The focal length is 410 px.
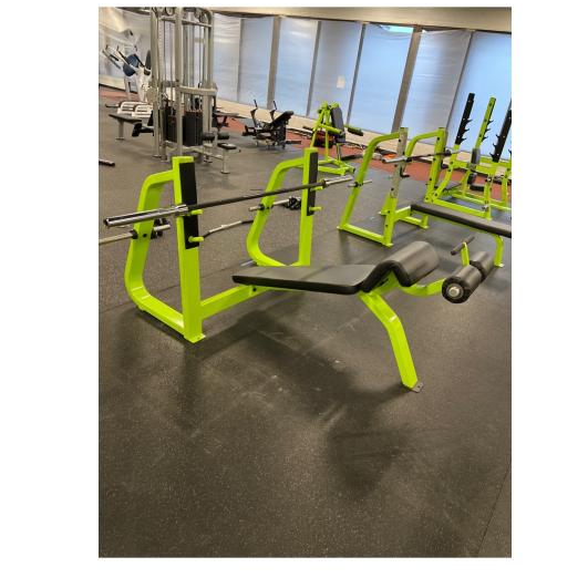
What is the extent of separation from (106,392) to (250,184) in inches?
144

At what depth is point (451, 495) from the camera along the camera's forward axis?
1.45 meters

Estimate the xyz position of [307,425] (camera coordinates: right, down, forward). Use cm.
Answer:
(5, 53, 166)

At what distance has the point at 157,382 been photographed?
1794mm

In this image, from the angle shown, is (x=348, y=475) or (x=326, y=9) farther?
(x=326, y=9)

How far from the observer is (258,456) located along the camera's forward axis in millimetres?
1511

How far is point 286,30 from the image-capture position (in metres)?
8.35

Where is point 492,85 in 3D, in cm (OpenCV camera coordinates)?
(326, -343, 654)

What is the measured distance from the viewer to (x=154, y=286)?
252 cm

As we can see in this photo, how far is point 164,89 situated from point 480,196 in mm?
4372

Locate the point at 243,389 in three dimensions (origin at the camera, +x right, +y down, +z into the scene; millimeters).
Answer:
(-221, 414, 1798)

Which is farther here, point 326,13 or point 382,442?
point 326,13

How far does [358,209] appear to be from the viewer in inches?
175

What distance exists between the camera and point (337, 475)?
4.85 feet

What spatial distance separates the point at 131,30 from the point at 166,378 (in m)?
11.5

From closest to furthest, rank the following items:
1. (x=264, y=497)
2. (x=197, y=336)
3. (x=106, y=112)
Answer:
(x=264, y=497) → (x=197, y=336) → (x=106, y=112)

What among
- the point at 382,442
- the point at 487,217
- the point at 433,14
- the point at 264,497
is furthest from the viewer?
the point at 433,14

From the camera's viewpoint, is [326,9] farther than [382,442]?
Yes

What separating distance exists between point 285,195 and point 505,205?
9.59ft

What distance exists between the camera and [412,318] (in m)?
2.50

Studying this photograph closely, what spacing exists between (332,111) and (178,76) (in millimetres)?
1907

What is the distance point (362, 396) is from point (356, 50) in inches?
306

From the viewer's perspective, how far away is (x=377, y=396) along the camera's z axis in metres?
1.84
